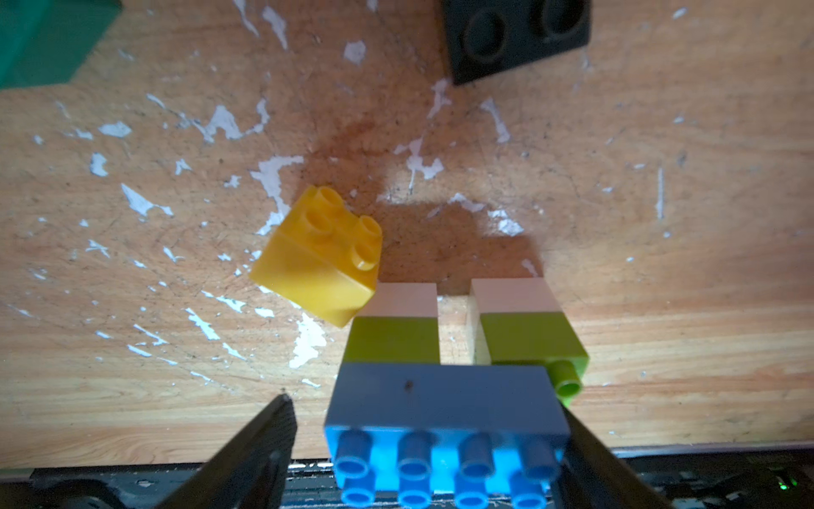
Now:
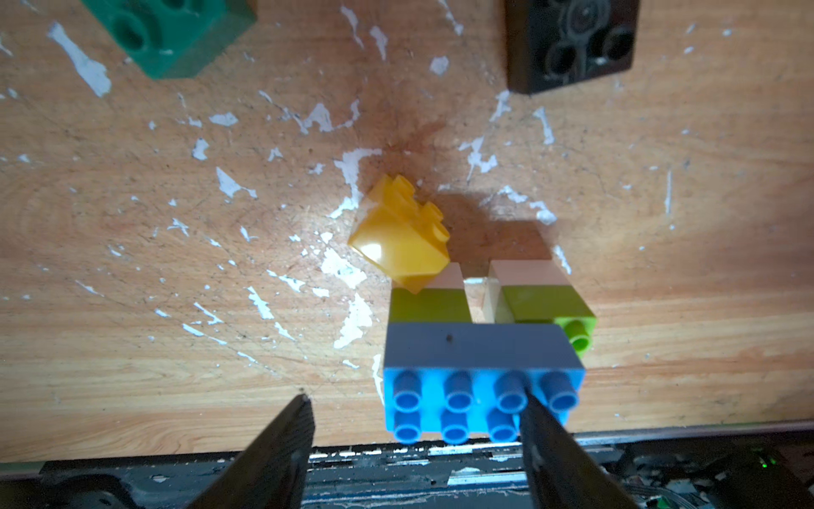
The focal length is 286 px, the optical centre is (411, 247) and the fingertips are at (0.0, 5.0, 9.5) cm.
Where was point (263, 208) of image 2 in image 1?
[182, 226]
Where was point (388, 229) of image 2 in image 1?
[291, 260]
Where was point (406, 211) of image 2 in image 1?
[314, 237]
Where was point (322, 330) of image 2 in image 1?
[274, 350]
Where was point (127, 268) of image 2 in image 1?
[55, 291]
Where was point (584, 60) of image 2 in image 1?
[520, 35]
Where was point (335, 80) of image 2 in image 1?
[232, 77]
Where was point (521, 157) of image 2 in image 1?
[472, 159]
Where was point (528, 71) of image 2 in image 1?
[450, 52]
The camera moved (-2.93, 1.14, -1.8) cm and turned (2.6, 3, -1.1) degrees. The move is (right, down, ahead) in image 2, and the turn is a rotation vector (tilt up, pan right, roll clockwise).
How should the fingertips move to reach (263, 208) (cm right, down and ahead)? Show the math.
Match in image 1: (182, 226)
Lens distortion: small
Without the rotation = (182, 226) rotated by (-2.6, -3, 1.1) degrees = (157, 234)
Disparity in x = 157 - 263 = -106 px
Pixels from centre = 157 - 411 = -254 px
Depth = (focal length * move right - pixels from centre * move ahead) / disparity = (286 * (-2.93) - (-254) * (-1.8)) / (-106) = (-837.98 - 457.2) / (-106) = -1295.18 / (-106) = 12.2 cm
Right of the camera = (x - centre x) * depth / focal length = (263 - 411) * 12.2 / 286 = -6.3 cm
Down from the camera = (y - centre y) * depth / focal length = (208 - 247) * 12.2 / 286 = -1.7 cm
From the fingertips = (right, down, depth) - fingertips = (-6.3, -1.7, 12.2) - (0.0, 5.0, 9.5) = (-6.3, -6.7, 2.7) cm
Is that point where the fingertips would close? no
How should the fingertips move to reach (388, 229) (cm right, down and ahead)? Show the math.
Match in image 1: (291, 260)
Lens distortion: small
Without the rotation = (291, 260) rotated by (-2.6, -3, 1.1) degrees = (272, 271)
Disparity in x = 272 - 388 = -116 px
Pixels from centre = 272 - 411 = -139 px
Depth = (focal length * move right - pixels from centre * move ahead) / disparity = (286 * (-2.93) - (-139) * (-1.8)) / (-116) = (-837.98 - 250.2) / (-116) = -1088.18 / (-116) = 9.4 cm
Right of the camera = (x - centre x) * depth / focal length = (388 - 411) * 9.4 / 286 = -0.8 cm
Down from the camera = (y - centre y) * depth / focal length = (229 - 247) * 9.4 / 286 = -0.6 cm
From the fingertips = (right, down, depth) - fingertips = (-0.8, -0.6, 9.4) - (0.0, 5.0, 9.5) = (-0.8, -5.6, -0.1) cm
Is that point where the fingertips would close? no
